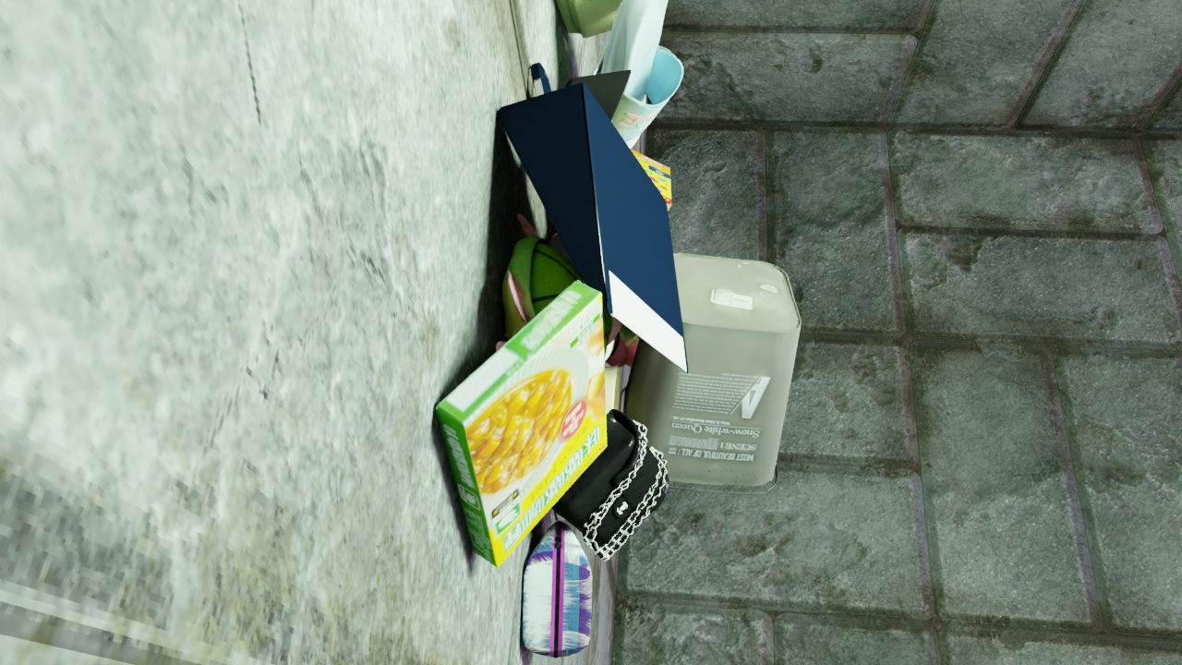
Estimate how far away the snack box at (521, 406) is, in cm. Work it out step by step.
Opposite edges: (580, 282), (496, 565)
Physical size ≈ 20.0 cm
Size in pixels = √((580 - 496)² + (565 - 282)²) = 295 px
Focal length ≈ 850 px
Distance from the camera = focal length · physical size / size in pixels = 850 · 20.0 / 295 = 57.6 cm
